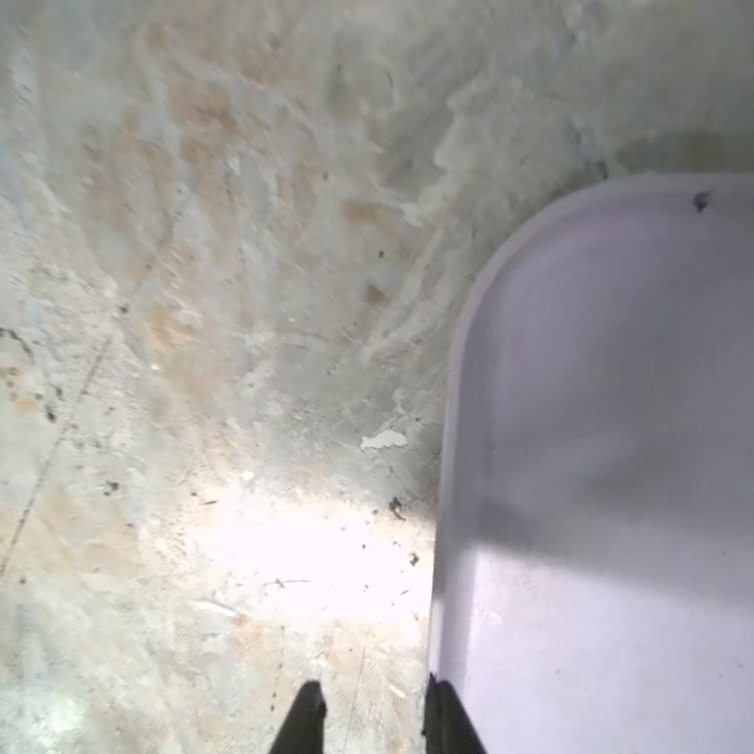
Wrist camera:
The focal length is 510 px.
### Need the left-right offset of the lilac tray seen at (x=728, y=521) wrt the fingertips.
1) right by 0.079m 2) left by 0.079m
1) right by 0.079m

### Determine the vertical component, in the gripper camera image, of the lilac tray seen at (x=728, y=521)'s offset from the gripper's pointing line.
up by 0.018m

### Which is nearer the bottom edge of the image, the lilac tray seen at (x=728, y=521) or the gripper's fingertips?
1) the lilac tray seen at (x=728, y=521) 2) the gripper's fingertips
2) the gripper's fingertips

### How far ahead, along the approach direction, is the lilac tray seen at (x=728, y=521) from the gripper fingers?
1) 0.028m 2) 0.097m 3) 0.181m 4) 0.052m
1) 0.028m

